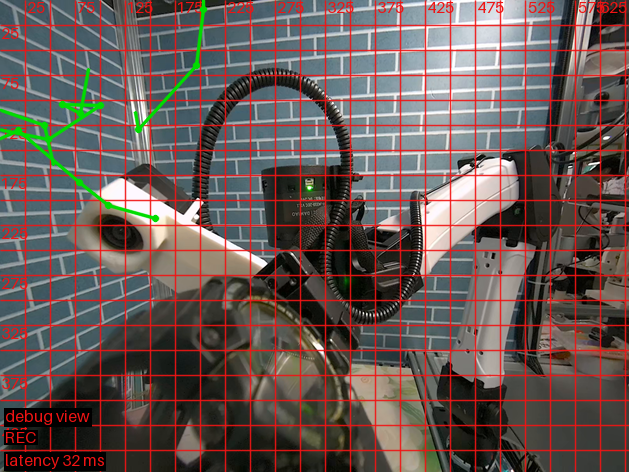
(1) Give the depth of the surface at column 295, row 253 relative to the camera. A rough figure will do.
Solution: 14 centimetres
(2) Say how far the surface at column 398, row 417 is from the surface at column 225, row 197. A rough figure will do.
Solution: 63 centimetres
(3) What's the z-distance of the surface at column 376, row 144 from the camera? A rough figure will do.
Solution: 63 centimetres
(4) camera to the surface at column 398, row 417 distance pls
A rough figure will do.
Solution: 48 centimetres
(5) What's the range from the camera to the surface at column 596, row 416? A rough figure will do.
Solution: 46 centimetres
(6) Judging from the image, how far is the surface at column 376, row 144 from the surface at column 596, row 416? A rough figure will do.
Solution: 68 centimetres
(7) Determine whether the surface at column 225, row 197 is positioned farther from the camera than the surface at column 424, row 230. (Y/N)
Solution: Y
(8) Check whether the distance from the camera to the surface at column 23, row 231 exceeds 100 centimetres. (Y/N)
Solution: N
